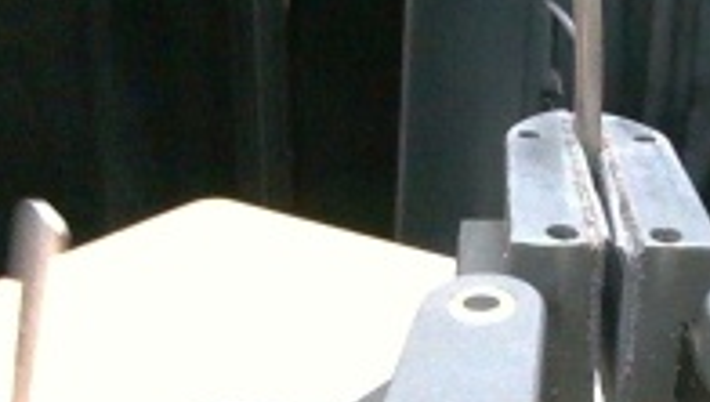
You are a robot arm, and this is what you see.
Quick one: depth of pixel (215, 175), in feet? -> 5.6
How far is pixel (269, 52) located from pixel (577, 222), in feet? -> 5.2
Please tell me the depth of pixel (59, 38) as seen from the camera. [feet] -> 4.6
Pixel (157, 77) is how far from the camera, in feet? -> 5.1
Estimate how far from the lens pixel (320, 139) is. [feet] -> 5.5
